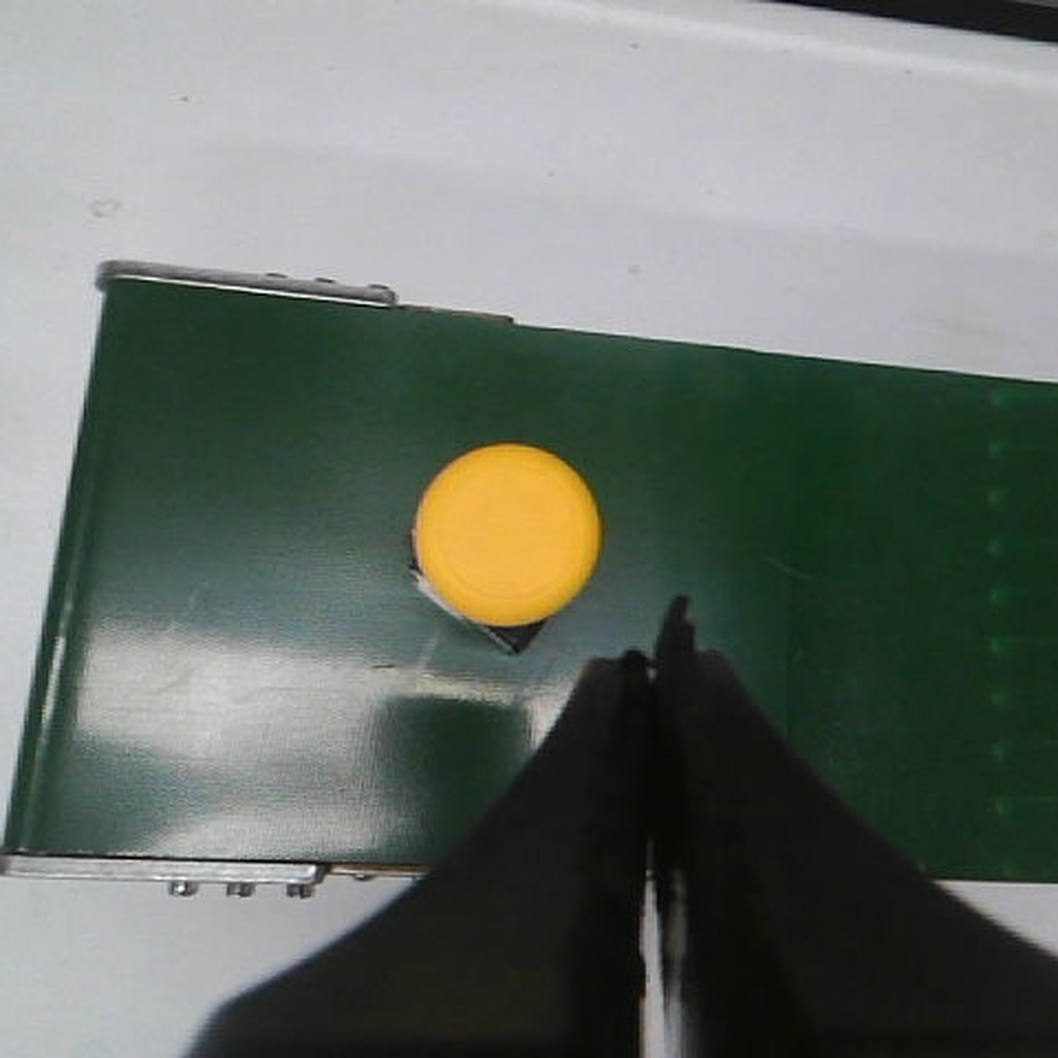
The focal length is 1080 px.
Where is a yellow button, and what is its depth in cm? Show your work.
Location: (505, 519)
Endpoints: (443, 599), (572, 470)
Span in pixels = sqrt((572 - 443)^2 + (599 - 470)^2) = 182 px
Physical span ≈ 3.4 cm
Distance = focal length * physical span / span in pixels = 1080 * 3.4 / 182 = 20.2 cm
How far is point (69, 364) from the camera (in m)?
0.35
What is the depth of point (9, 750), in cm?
32.8
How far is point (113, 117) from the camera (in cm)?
37.0
